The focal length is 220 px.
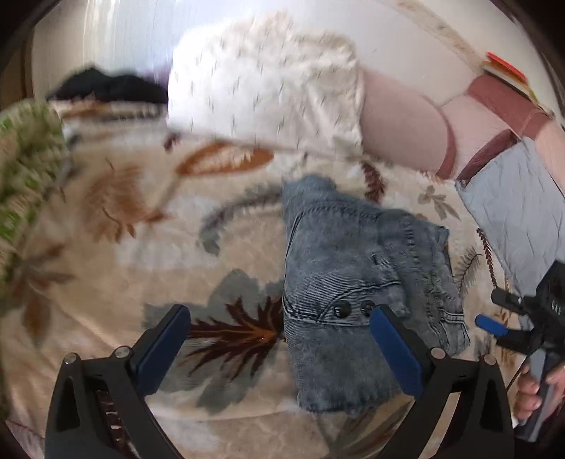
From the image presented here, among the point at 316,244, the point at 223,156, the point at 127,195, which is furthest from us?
the point at 223,156

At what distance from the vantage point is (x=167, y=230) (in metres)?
0.214

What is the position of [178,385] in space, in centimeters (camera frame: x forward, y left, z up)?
(13.0, 7.9, -11.2)

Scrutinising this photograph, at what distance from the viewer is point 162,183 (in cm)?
25.2

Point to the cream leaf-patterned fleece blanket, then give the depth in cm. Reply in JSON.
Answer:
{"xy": [141, 226], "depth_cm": 20.7}

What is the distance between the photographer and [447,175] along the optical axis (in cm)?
52.8

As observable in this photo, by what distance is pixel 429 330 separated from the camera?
157mm

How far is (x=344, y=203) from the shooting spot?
20.6 cm

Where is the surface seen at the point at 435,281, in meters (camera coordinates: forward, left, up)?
(0.189, -0.172, -0.042)

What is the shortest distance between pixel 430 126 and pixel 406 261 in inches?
20.45

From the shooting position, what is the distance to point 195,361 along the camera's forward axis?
14.6cm

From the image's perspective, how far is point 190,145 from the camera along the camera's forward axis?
31.9cm

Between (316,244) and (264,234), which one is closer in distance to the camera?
(316,244)

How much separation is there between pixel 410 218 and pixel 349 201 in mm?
88

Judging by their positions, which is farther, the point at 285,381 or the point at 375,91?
the point at 375,91

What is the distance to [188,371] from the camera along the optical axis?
5.50 inches

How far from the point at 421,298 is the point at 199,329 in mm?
205

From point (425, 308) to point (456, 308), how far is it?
0.268 feet
